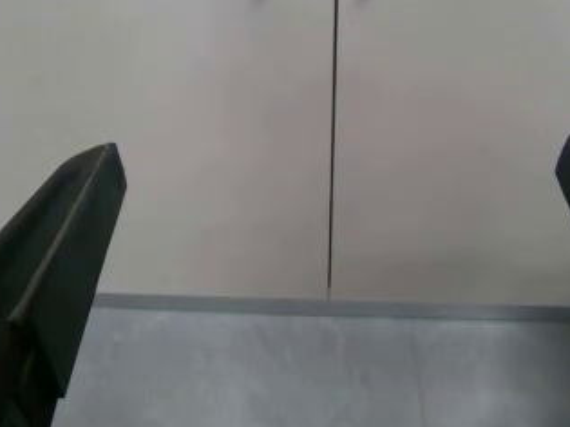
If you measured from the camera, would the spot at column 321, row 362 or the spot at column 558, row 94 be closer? the spot at column 558, row 94
